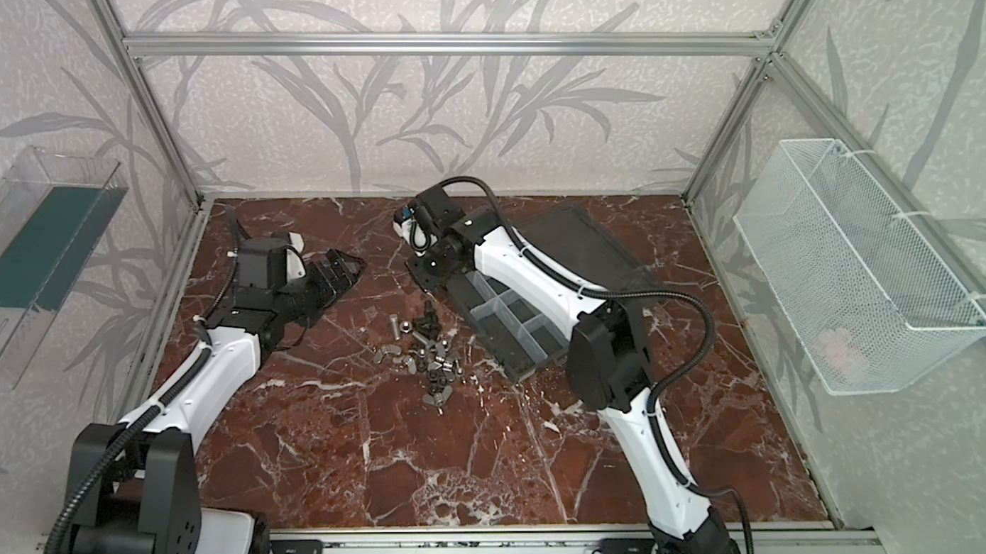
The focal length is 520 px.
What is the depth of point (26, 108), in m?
0.760
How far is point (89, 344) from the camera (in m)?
0.900
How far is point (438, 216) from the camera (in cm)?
78.8
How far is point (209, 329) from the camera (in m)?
0.617
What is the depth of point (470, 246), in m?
0.711
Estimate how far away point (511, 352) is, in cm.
97.9
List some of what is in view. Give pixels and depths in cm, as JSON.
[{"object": "aluminium frame crossbar", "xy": [165, 42], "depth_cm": 96.2}, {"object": "white wire mesh basket", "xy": [889, 324], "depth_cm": 61.5}, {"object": "pile of screws and nuts", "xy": [422, 350], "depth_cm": 96.9}]
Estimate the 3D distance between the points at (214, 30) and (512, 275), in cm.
72.0
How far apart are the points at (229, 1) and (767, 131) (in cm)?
104.6
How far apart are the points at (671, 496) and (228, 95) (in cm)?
102.7
